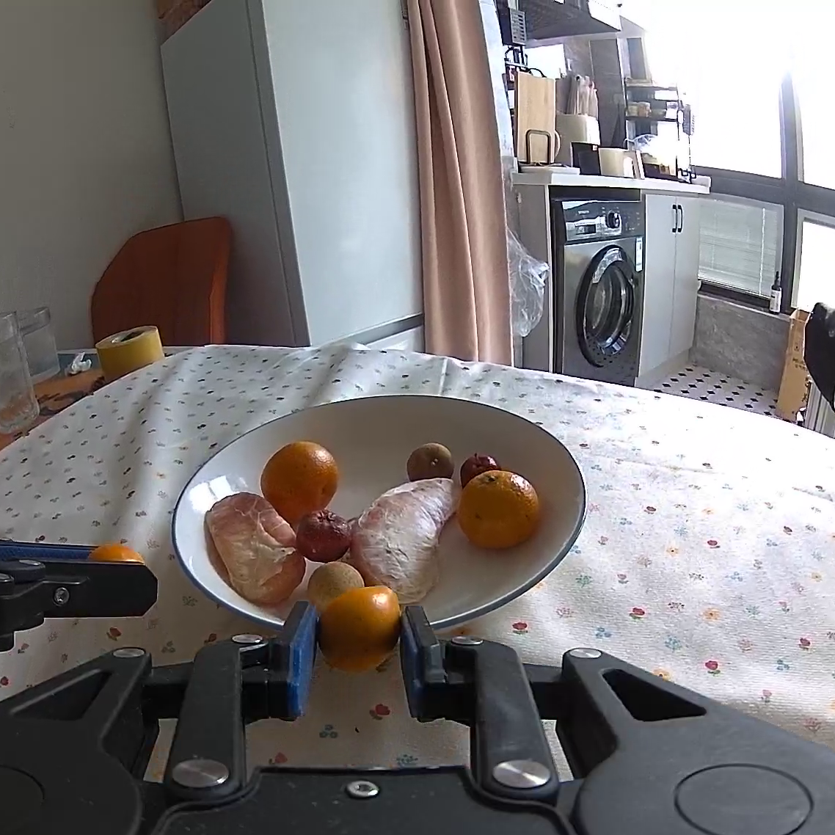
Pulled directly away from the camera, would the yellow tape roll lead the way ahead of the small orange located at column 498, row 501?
yes
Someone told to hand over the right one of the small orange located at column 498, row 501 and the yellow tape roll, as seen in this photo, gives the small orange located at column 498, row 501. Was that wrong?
no
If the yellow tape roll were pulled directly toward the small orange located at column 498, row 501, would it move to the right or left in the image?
right
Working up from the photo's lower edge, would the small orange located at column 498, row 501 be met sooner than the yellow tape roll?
yes
